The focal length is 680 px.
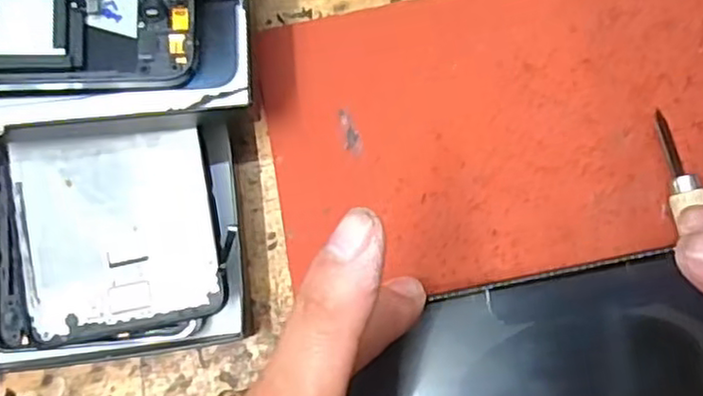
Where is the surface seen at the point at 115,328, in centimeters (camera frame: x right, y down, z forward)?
(-8.2, 4.5, 23.7)

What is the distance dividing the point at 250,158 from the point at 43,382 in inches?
4.44

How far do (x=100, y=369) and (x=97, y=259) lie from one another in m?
0.042

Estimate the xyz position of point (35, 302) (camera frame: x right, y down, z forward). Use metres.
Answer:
(-0.111, 0.037, 0.242)

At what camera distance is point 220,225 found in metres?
0.233

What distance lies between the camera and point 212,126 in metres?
0.236

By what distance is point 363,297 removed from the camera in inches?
5.87

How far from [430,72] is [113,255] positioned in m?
0.130

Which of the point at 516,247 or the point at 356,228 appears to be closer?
the point at 356,228

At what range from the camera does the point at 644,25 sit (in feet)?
0.783

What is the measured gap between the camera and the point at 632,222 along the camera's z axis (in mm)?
229

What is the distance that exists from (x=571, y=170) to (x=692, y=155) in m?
0.040

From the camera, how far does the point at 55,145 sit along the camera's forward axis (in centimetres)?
24.8

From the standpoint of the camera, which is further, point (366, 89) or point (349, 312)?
point (366, 89)

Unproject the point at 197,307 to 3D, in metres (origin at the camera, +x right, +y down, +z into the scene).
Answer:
(-0.052, 0.037, 0.230)

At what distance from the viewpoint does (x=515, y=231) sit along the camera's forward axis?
0.768ft

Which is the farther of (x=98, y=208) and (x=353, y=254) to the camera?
(x=98, y=208)

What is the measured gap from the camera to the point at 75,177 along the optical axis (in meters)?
0.245

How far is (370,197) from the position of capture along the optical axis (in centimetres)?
24.1

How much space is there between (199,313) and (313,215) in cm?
5.2

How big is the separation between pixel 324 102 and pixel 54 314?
12.1 cm
